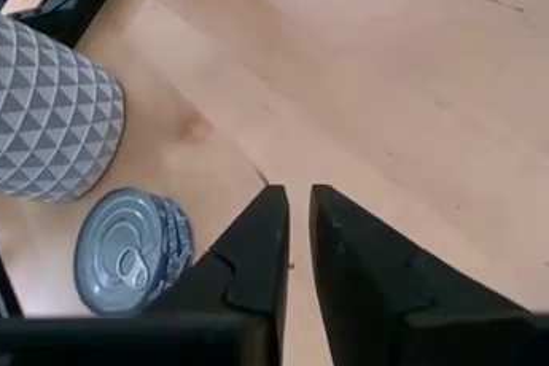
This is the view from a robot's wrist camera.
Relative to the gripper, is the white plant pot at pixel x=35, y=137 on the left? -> Yes.
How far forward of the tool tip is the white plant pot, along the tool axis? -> About 24.5 cm.
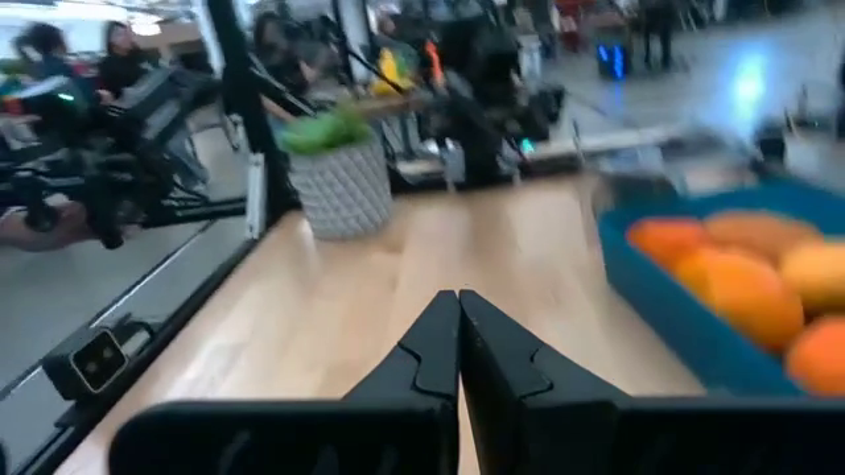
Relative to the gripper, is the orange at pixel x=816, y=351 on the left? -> No.
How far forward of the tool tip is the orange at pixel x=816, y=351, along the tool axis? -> About 9.7 cm.
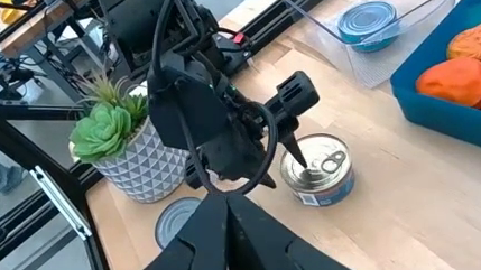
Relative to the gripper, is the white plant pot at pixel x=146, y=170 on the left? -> Yes.
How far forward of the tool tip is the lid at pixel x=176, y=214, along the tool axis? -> About 35.2 cm.
